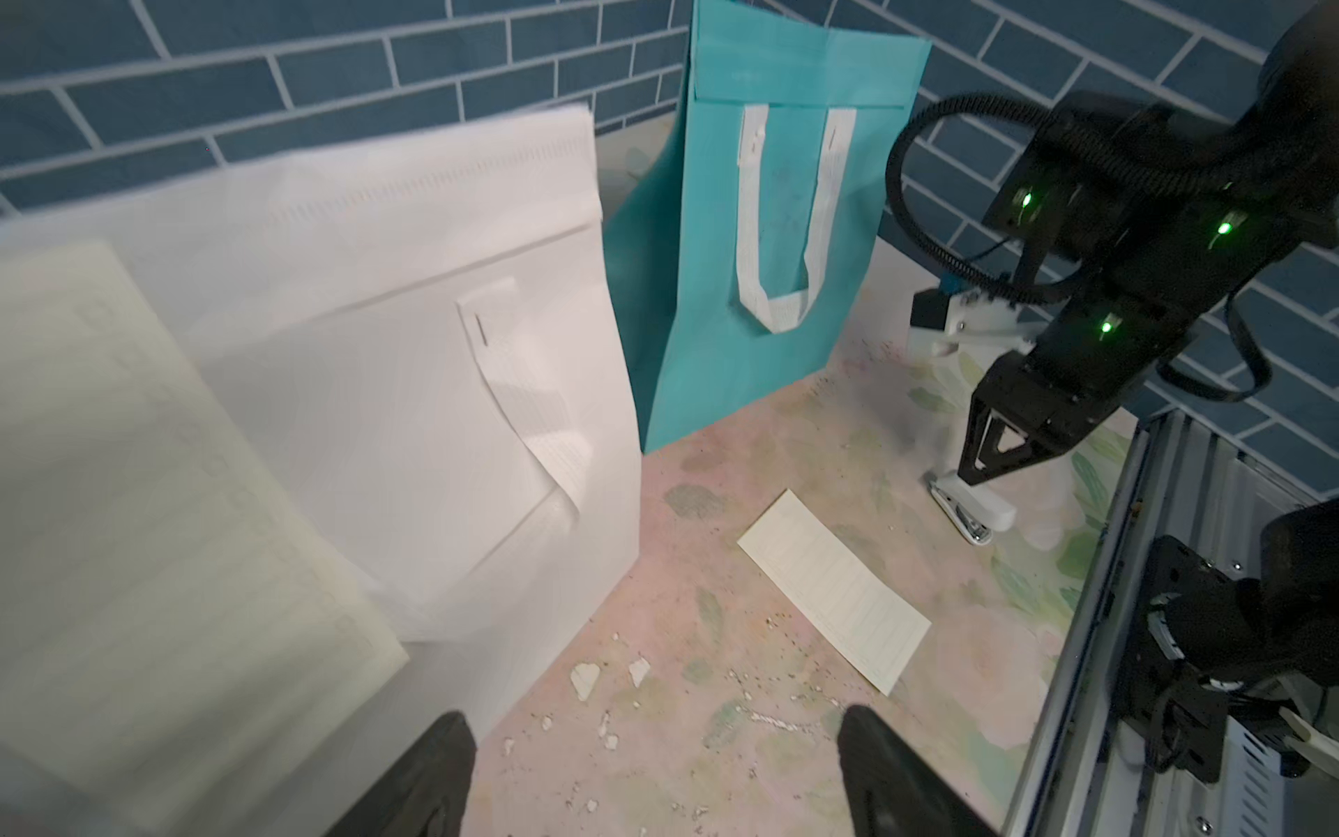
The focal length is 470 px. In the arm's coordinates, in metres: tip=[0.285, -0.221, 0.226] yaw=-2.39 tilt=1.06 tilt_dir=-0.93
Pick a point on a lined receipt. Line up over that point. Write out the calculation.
Lined receipt: at (867, 620)
Going straight down, the gripper lands at: (581, 755)
Error right in the picture: about 0.205 m
Error up in the picture: about 0.081 m
Picture right, in the arm's axes = (cos(yaw), sin(yaw)) = (cos(-2.39), sin(-2.39)) = (-0.731, -0.683)
Picture up, in the arm's axes = (-sin(yaw), cos(yaw)) = (0.683, -0.731)
Move = error right * picture right + error up * picture up = 0.205 * (-0.731, -0.683) + 0.081 * (0.683, -0.731) = (-0.095, -0.199) m
New position = tip + move = (0.285, -0.221) + (-0.095, -0.199) = (0.190, -0.420) m
Distance to move = sqrt((-0.095)^2 + (-0.199)^2) = 0.221 m
Lined up before the move (within 0.02 m)? 0.221 >= 0.02, so no
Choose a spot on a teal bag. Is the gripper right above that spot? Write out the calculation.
Teal bag: at (741, 234)
Going straight down, the gripper lands at: (581, 755)
Error right in the picture: about 0.067 m
Error up in the picture: about 0.256 m
Picture right, in the arm's axes = (cos(yaw), sin(yaw)) = (cos(-2.39), sin(-2.39)) = (-0.731, -0.683)
Picture up, in the arm's axes = (-sin(yaw), cos(yaw)) = (0.683, -0.731)
Move = error right * picture right + error up * picture up = 0.067 * (-0.731, -0.683) + 0.256 * (0.683, -0.731) = (0.126, -0.233) m
New position = tip + move = (0.285, -0.221) + (0.126, -0.233) = (0.411, -0.454) m
Distance to move = sqrt(0.126^2 + (-0.233)^2) = 0.265 m
Lined up (within 0.02 m)? 0.265 >= 0.02, so no
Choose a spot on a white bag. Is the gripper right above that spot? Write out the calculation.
White bag: at (374, 286)
Going straight down, the gripper lands at: (581, 755)
Error right in the picture: about -0.082 m
Error up in the picture: about 0.098 m
Picture right, in the arm's axes = (cos(yaw), sin(yaw)) = (cos(-2.39), sin(-2.39)) = (-0.731, -0.683)
Picture up, in the arm's axes = (-sin(yaw), cos(yaw)) = (0.683, -0.731)
Move = error right * picture right + error up * picture up = -0.082 * (-0.731, -0.683) + 0.098 * (0.683, -0.731) = (0.127, -0.016) m
New position = tip + move = (0.285, -0.221) + (0.127, -0.016) = (0.412, -0.237) m
Distance to move = sqrt(0.127^2 + (-0.016)^2) = 0.128 m
Lined up (within 0.02 m)? 0.128 >= 0.02, so no
